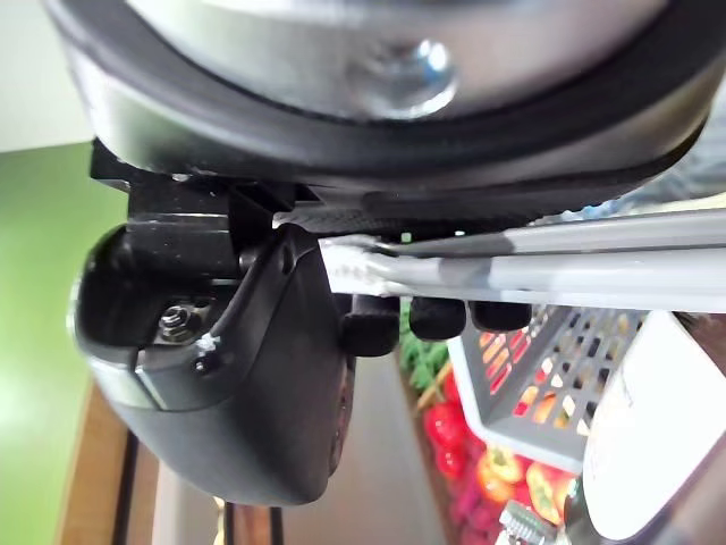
### Where along the depth axis is the point at <669, 262>, counting from the camera, in cm?
6.3 centimeters

### Where along the depth axis is the point at <197, 112>, counting from the camera, in cm?
4.4 centimeters

### Where along the depth axis is the point at <678, 251>, counting from the camera, in cm?
6.2 centimeters

### Where along the depth axis is the point at <464, 265>, counting from the camera, in cm?
8.9 centimeters

### Where along the depth axis is the point at <425, 233>, counting from the camera, in cm?
9.7 centimeters

### Where along the depth axis is the point at <247, 97>, counting from the camera, in cm?
4.4 centimeters

### What's the range from the camera to the point at <705, 446>, in cm?
8.9 centimeters

